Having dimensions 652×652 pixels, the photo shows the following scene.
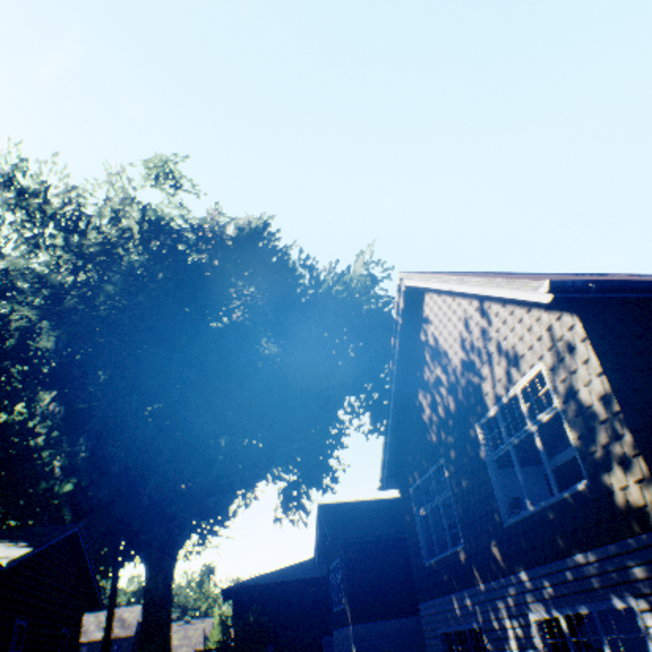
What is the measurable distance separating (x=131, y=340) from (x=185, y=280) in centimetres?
438

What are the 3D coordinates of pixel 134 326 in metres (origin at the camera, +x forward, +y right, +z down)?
(29.48, -10.99, -0.06)

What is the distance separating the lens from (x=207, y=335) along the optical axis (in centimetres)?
2803

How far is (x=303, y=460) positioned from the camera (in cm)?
3939

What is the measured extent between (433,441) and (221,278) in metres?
21.5

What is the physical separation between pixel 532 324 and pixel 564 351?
94 centimetres

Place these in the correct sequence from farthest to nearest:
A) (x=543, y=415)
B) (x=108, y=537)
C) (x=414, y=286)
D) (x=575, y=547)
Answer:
(x=108, y=537) > (x=414, y=286) > (x=543, y=415) > (x=575, y=547)

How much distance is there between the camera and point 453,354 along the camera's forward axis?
12.0 metres

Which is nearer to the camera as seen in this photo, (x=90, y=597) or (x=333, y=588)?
(x=90, y=597)

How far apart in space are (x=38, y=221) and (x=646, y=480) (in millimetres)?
30698

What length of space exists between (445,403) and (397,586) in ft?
49.8

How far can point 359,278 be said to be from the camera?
3683cm

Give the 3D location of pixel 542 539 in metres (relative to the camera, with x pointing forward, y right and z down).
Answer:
(8.69, 3.69, 3.61)

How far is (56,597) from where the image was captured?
18.7 meters

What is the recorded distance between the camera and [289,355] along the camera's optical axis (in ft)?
110

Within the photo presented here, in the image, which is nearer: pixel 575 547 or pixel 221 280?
pixel 575 547

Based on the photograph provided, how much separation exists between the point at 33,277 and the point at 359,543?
2058 cm

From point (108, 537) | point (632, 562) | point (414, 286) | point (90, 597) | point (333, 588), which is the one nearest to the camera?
point (632, 562)

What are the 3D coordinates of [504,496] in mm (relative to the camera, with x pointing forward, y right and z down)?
(10163, 3572, 3383)

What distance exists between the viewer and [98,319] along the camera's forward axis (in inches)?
1109

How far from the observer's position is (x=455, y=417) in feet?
39.2

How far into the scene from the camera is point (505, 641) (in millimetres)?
9947

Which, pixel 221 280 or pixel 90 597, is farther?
pixel 221 280
